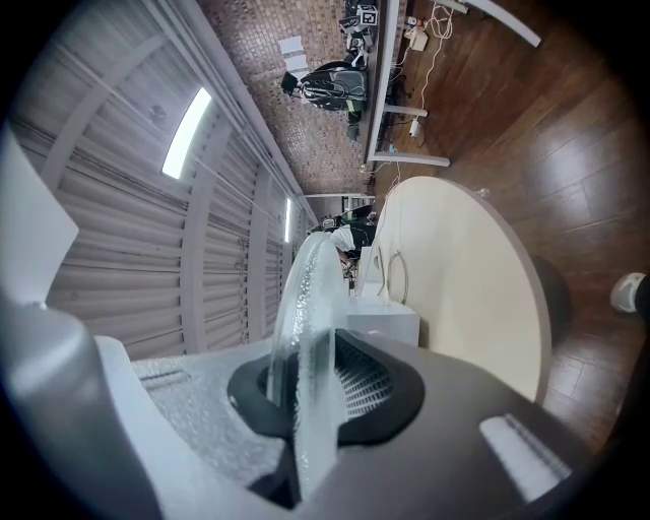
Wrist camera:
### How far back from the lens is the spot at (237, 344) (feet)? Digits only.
7.7

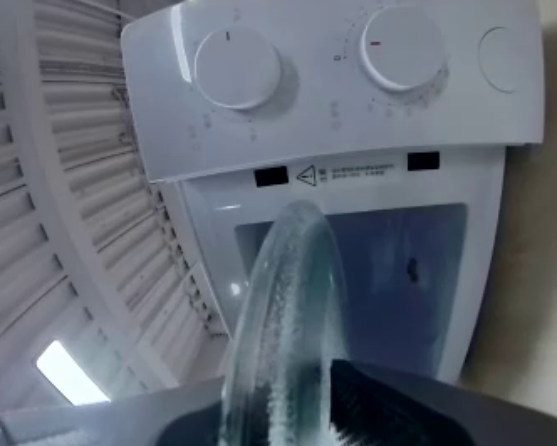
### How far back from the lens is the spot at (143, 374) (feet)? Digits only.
6.6

